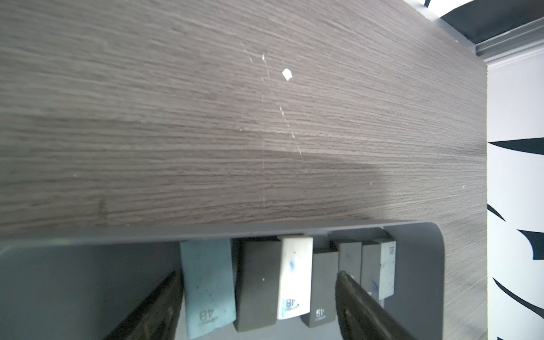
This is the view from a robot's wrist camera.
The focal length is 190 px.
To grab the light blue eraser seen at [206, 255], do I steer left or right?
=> left
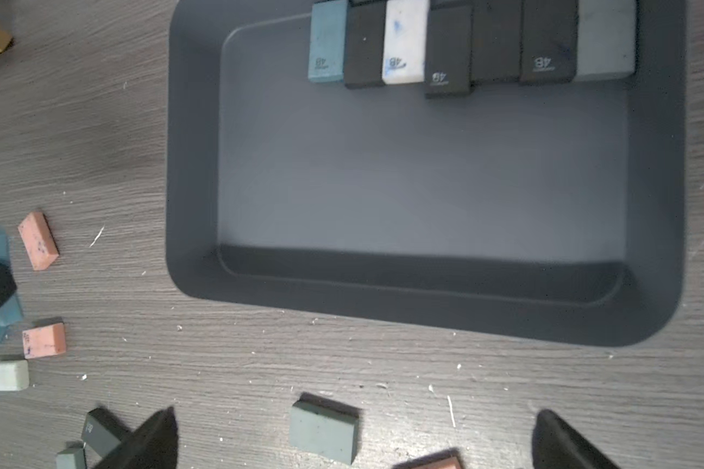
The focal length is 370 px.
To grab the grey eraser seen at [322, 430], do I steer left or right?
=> left
